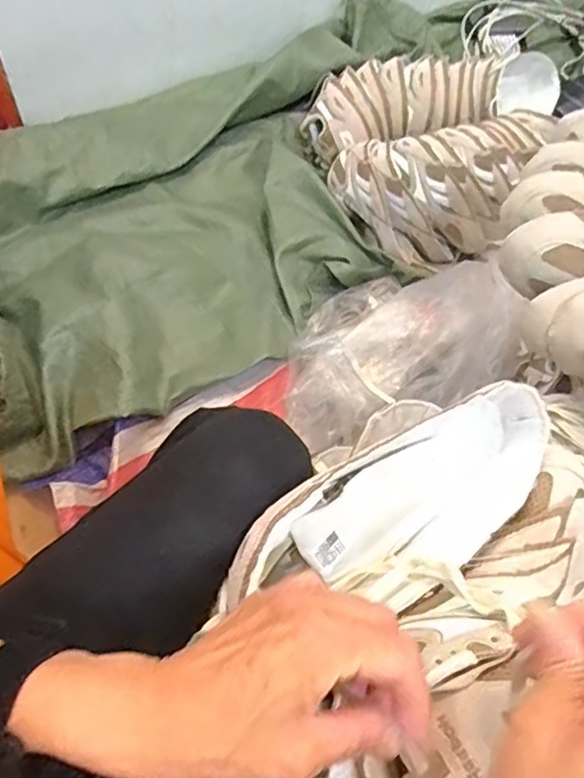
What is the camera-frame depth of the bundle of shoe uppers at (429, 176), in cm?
110.0
